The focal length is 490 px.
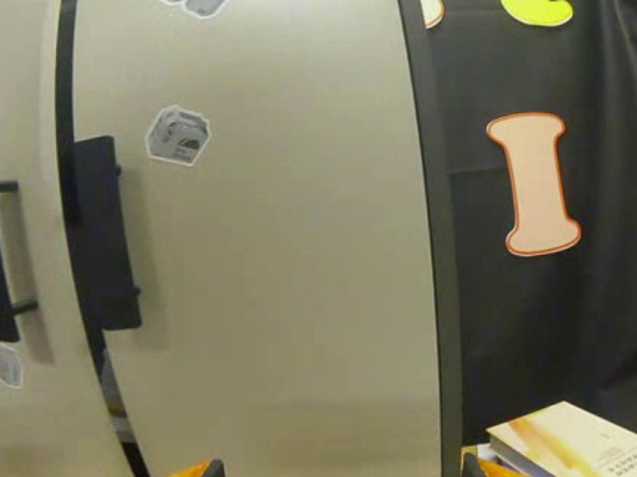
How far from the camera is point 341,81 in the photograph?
0.297 m

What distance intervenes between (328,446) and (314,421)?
0.028 m

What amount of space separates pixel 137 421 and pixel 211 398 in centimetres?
6.9

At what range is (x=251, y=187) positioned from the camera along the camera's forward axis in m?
0.302

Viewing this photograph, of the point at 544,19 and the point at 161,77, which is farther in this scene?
the point at 544,19

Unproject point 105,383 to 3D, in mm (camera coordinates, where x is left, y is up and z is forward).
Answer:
(166, -123, 320)

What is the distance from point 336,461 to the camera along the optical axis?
32.5cm

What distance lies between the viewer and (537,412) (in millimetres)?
673

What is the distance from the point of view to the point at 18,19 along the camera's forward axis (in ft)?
0.928

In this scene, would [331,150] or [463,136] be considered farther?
[463,136]

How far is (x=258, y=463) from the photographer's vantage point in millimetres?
325

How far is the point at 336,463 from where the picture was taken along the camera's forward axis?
0.325m

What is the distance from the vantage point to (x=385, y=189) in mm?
305

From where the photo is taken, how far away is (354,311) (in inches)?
12.29

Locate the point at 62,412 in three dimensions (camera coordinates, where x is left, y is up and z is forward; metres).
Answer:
(0.215, -0.159, 0.324)

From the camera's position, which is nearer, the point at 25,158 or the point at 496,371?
the point at 25,158

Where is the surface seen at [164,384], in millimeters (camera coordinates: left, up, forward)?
(114, -120, 316)

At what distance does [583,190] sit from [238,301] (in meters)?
0.812

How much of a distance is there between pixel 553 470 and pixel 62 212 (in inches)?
25.86

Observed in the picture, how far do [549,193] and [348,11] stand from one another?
699 millimetres

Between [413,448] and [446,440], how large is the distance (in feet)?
0.086
